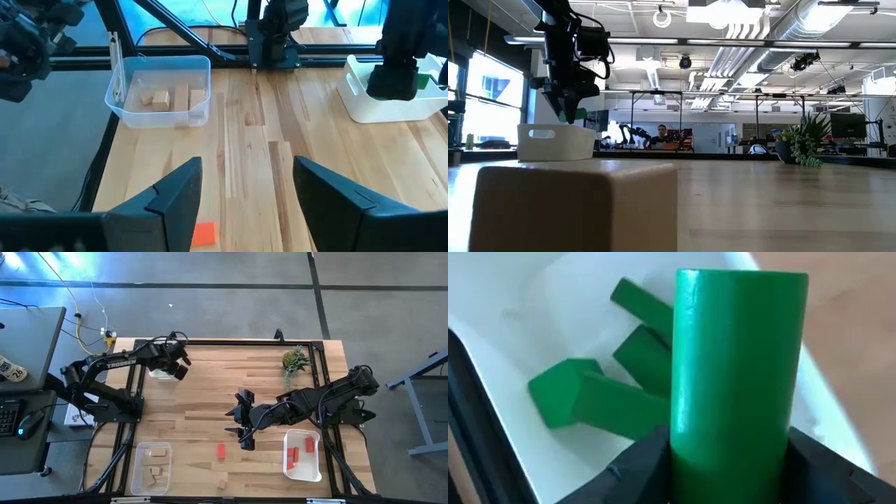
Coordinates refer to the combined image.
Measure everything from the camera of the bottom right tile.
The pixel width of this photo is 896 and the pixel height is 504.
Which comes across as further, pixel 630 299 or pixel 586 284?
pixel 586 284

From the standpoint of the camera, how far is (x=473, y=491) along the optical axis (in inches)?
9.59

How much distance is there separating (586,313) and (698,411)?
16.0 cm

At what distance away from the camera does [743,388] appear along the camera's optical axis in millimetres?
74

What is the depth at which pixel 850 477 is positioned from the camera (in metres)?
0.07

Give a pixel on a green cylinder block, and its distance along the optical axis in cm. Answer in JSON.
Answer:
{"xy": [734, 393], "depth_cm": 7.4}

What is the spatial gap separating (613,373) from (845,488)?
16.5 centimetres

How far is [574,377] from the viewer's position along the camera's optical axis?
184 millimetres

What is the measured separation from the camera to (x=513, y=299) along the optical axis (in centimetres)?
21.7

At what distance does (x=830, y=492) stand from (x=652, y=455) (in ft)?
0.13

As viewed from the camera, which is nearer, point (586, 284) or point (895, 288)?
point (895, 288)

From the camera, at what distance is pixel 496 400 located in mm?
177

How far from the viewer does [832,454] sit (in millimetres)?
81

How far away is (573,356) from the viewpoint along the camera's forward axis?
0.22m

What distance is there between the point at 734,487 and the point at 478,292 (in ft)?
0.59

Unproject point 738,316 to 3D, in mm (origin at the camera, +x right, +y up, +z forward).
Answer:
(14, 12, 71)

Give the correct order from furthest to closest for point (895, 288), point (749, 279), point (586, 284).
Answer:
point (586, 284) → point (895, 288) → point (749, 279)

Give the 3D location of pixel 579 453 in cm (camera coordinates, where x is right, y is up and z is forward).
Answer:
(-5.2, -4.3, 20.2)
